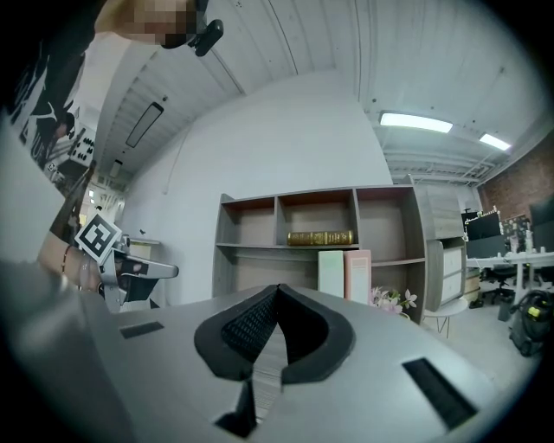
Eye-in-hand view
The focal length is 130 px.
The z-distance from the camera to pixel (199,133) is 128 centimeters.
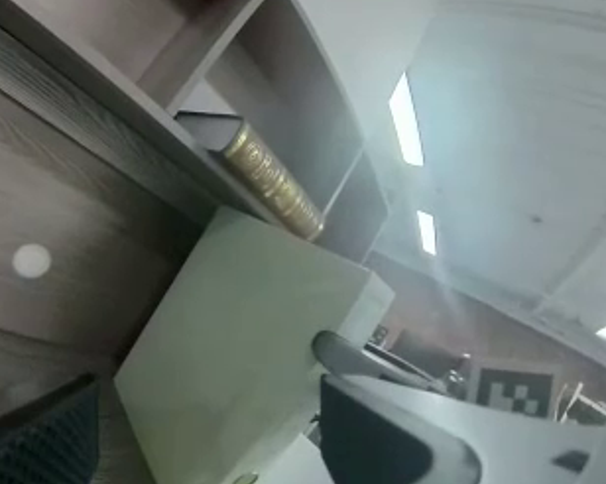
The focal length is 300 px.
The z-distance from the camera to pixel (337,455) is 8 centimeters.
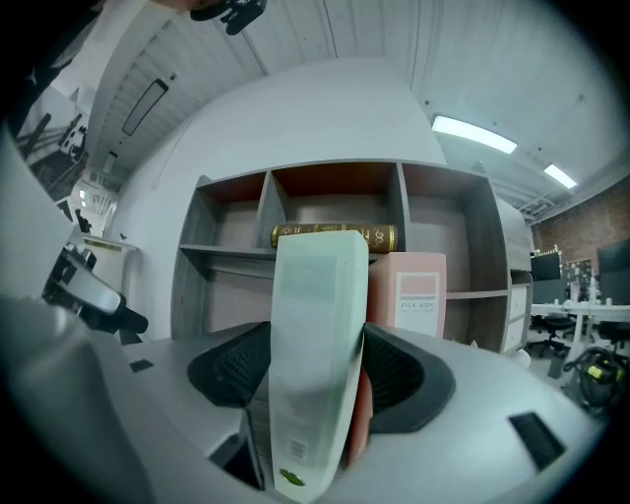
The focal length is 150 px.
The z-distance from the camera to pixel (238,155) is 60 centimeters.
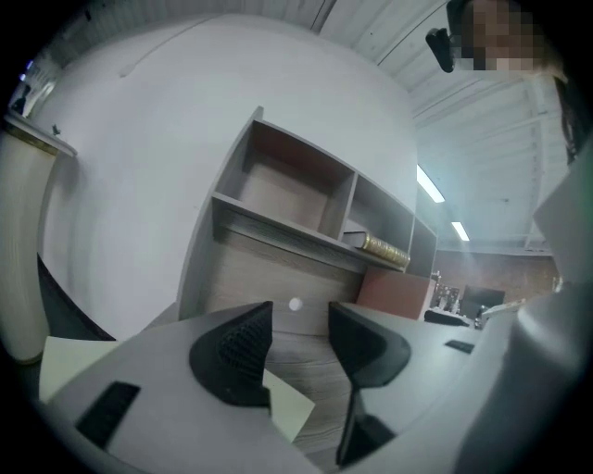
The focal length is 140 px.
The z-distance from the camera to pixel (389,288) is 39 centimeters.
